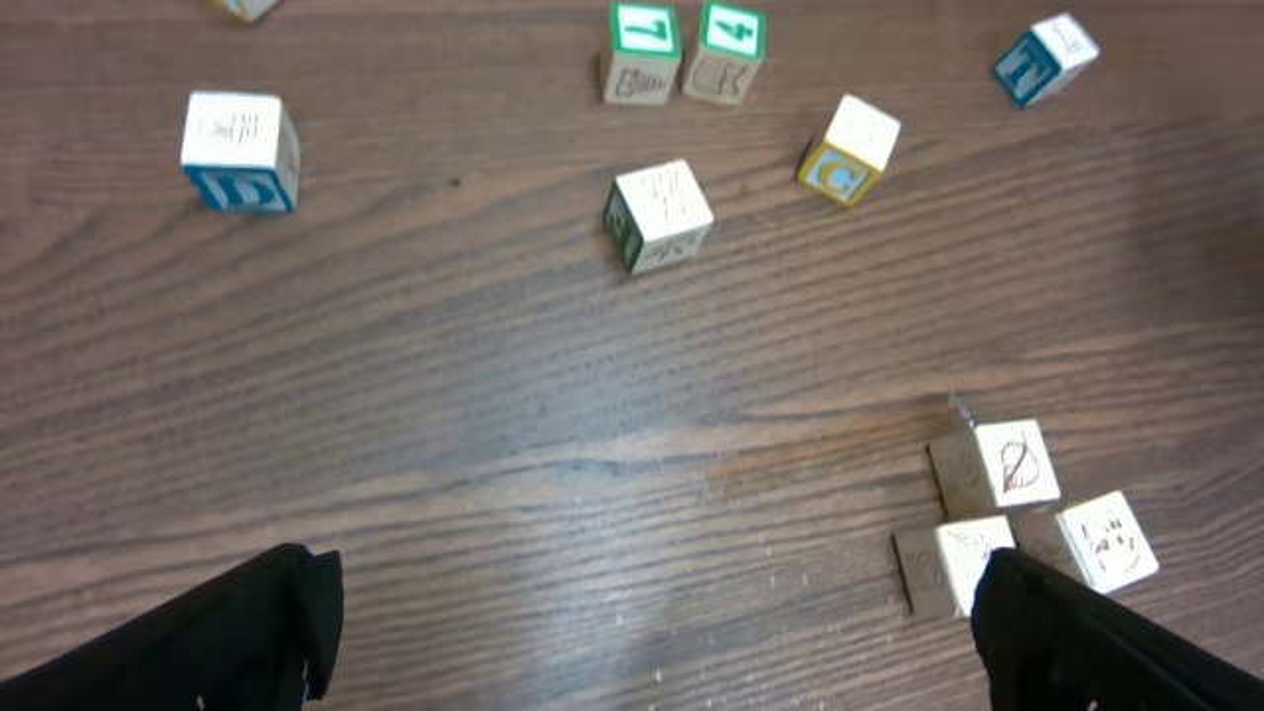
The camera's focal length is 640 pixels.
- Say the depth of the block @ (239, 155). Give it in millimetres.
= 219
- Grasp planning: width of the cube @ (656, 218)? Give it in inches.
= 1.6
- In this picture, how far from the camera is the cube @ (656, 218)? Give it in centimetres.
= 24.4
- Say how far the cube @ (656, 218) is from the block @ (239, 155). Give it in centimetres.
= 14.8
